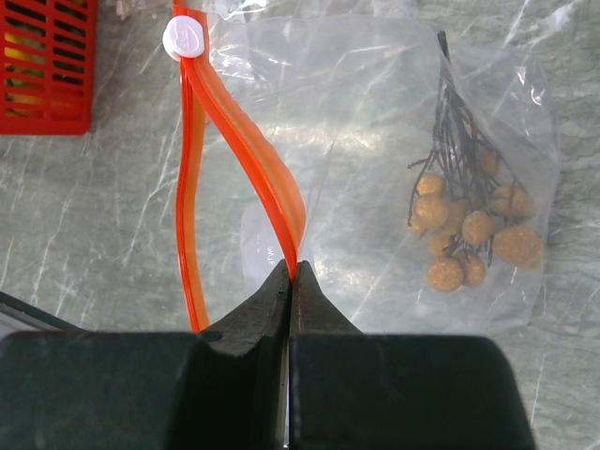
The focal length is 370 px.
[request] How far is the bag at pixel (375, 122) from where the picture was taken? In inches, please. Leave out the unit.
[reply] 13.5
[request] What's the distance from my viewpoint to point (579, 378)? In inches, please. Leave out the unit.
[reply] 11.8
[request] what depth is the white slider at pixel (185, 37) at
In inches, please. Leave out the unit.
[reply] 5.1
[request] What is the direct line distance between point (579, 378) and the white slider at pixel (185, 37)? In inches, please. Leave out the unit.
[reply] 14.6
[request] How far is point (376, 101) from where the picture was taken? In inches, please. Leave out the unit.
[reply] 13.4
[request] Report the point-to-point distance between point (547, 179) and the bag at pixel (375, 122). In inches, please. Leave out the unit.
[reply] 5.9
